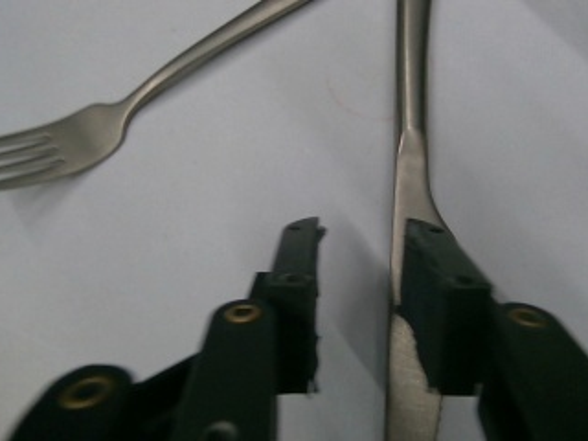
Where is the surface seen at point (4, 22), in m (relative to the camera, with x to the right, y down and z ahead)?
(-0.117, -0.080, 0.170)

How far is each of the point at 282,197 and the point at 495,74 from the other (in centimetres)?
8.7

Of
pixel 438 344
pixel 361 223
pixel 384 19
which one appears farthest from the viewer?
pixel 384 19

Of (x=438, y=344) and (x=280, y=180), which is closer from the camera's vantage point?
(x=438, y=344)

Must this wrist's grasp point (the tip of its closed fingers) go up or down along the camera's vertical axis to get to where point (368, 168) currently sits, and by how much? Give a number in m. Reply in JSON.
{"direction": "up", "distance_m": 0.024}

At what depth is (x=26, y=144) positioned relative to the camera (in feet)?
0.485

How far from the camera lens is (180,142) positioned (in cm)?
14.4

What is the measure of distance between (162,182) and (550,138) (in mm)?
132

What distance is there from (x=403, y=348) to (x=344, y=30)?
0.378ft

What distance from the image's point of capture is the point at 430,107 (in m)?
0.136

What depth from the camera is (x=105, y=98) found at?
15.3cm

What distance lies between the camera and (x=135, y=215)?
0.138 meters

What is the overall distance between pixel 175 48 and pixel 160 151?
0.043 m

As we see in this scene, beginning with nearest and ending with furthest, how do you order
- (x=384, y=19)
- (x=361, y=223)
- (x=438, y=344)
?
(x=438, y=344) → (x=361, y=223) → (x=384, y=19)

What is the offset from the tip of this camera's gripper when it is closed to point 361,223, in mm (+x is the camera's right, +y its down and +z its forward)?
(5, -6, 16)

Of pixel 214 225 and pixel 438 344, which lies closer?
pixel 438 344

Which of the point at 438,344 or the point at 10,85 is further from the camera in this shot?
the point at 10,85

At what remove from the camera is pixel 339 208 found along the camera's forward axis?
0.130m

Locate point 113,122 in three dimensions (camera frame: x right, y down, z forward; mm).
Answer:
(-64, -35, 147)

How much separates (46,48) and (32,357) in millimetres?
117

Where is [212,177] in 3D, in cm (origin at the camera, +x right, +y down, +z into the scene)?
(-2.8, -1.5, 13.9)

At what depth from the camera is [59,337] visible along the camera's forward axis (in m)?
0.129

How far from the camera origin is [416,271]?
0.077 m

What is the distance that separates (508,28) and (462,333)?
0.422 ft

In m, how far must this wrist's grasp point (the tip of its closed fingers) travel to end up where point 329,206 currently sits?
0.022

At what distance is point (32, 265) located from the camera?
137 mm

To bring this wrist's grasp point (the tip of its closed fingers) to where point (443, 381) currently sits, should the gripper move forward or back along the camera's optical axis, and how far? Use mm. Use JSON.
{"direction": "back", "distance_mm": 45}
